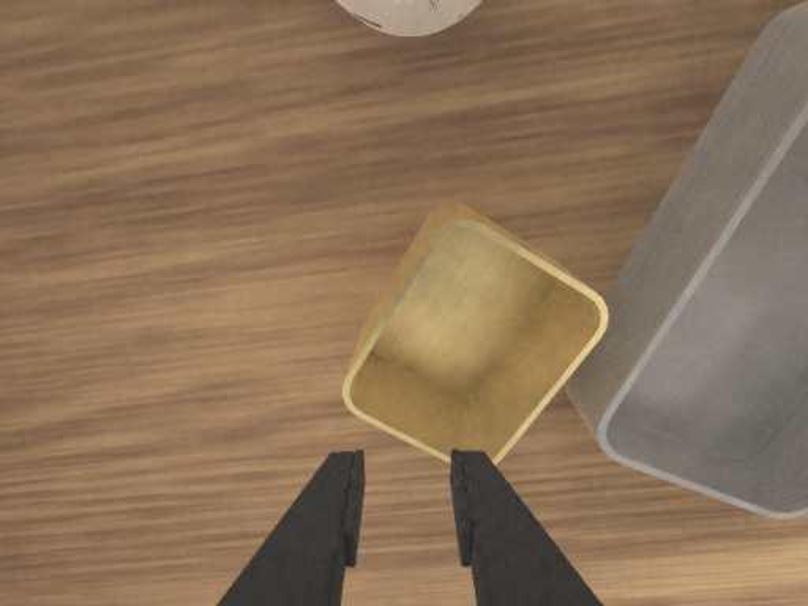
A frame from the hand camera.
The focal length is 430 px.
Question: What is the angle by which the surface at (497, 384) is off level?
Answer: 90°

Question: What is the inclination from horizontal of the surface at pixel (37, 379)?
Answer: 0°

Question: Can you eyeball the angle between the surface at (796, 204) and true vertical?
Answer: 90°

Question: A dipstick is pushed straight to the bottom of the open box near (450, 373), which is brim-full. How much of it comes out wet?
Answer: 1.7 inches

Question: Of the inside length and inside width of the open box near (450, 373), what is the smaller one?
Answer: 2.2 inches

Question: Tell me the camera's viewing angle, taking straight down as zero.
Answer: 19°

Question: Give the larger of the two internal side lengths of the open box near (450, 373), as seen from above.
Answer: 2.7 inches

